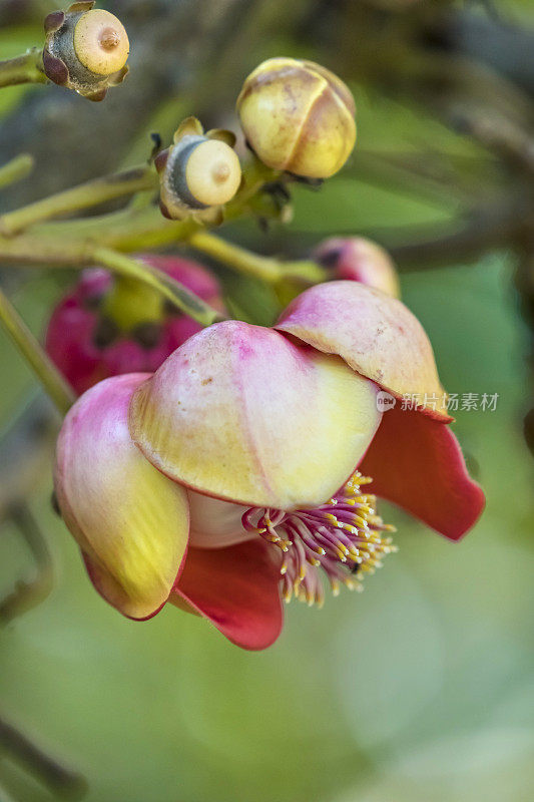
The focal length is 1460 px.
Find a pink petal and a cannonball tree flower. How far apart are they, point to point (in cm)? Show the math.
Pink petal: pixel (254, 417), depth ≈ 27.6 cm
Cannonball tree flower: pixel (262, 464), depth ≈ 27.5 cm
Difference in the image plane ≈ 0.9 cm
Depth difference = 27.6 − 27.5 = 0.1 cm
Total distance = √(difference in the image plane² + depth difference²) = √(0.9² + 0.1²) = 0.9 cm
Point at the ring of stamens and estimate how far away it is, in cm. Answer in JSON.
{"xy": [325, 541], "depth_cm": 32.3}
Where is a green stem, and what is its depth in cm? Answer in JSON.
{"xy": [255, 261], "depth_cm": 36.7}
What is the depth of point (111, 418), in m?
0.290
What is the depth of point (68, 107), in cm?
42.6
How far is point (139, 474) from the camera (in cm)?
28.5
